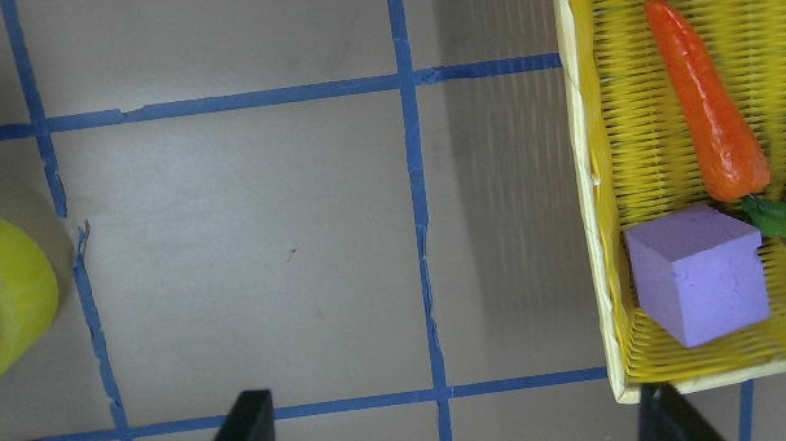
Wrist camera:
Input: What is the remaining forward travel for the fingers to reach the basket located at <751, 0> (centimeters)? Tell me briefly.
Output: The gripper's remaining advance to be level with the basket located at <751, 0> is 24.2 centimeters.
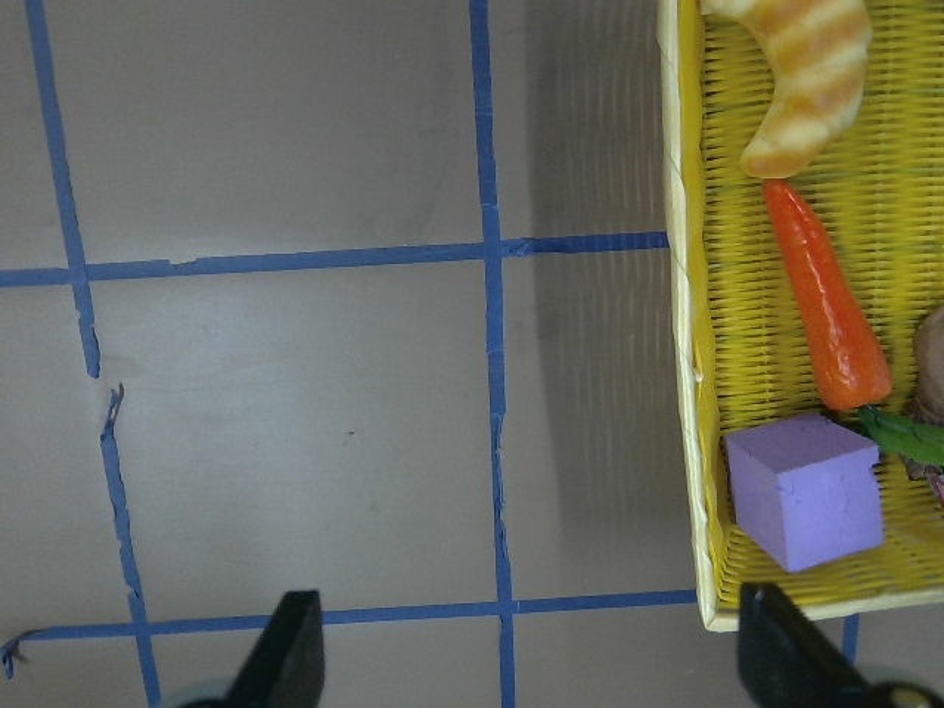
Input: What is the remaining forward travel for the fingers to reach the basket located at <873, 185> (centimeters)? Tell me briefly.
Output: The gripper's remaining advance to be level with the basket located at <873, 185> is 24.9 centimeters.
